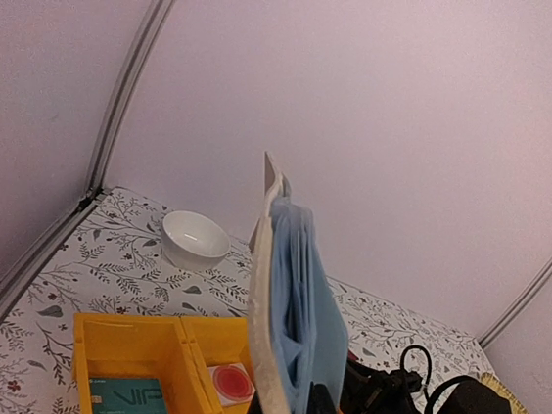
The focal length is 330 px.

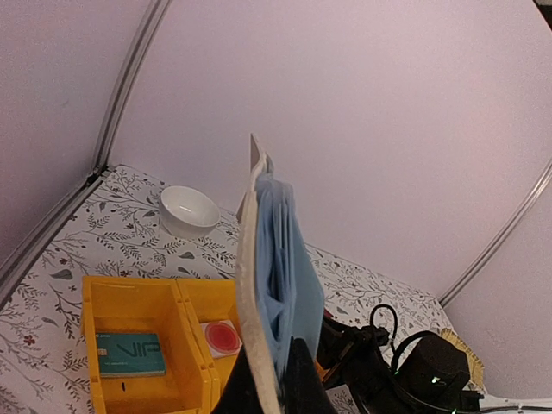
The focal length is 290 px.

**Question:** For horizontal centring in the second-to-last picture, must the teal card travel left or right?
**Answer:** Right

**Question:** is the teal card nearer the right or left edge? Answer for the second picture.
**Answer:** Left

